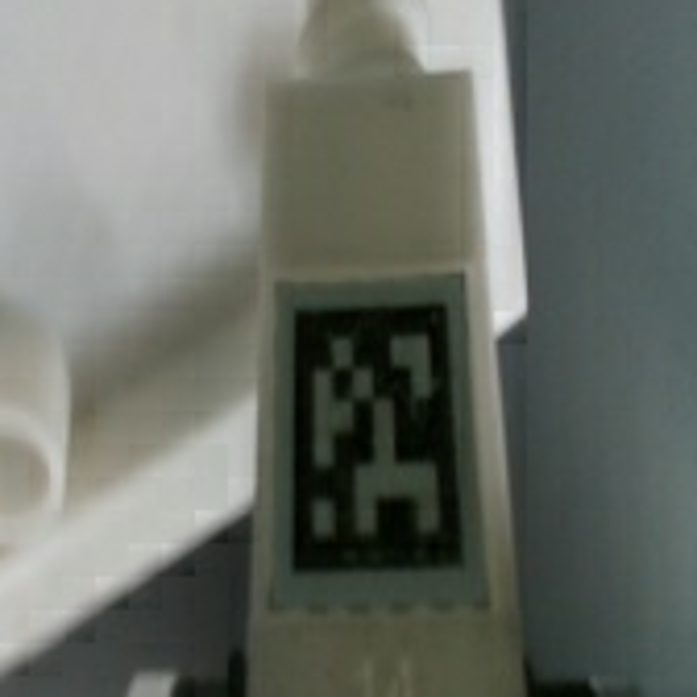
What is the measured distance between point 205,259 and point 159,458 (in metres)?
0.04

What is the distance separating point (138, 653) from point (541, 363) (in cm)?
18.8

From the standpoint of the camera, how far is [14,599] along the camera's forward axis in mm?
219

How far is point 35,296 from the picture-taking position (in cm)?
20.2

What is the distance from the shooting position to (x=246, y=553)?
0.909ft

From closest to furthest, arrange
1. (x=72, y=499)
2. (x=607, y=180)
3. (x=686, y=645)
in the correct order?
(x=72, y=499) < (x=607, y=180) < (x=686, y=645)

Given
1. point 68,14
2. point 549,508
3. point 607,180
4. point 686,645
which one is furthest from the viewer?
point 686,645

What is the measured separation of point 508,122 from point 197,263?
100 mm

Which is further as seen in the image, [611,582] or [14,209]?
[611,582]

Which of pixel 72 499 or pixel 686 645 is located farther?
pixel 686 645

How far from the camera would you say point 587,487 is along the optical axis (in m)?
0.32

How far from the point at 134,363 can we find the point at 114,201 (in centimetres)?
3.7

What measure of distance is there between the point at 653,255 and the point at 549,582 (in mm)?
119

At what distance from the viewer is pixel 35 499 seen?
19.9cm

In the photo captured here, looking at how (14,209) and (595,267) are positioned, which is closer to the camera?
(14,209)

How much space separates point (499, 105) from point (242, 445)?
0.10m

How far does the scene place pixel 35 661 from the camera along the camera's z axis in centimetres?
27.2

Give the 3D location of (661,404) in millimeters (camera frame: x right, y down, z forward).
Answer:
(143, 14, 304)

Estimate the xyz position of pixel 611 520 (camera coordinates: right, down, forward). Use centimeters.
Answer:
(13.2, 4.9, 33.2)

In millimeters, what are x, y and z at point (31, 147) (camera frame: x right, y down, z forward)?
(-89, -32, 184)

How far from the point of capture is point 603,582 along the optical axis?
1.159ft

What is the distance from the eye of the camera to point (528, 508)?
311 millimetres

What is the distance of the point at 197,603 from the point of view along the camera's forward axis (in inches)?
11.12
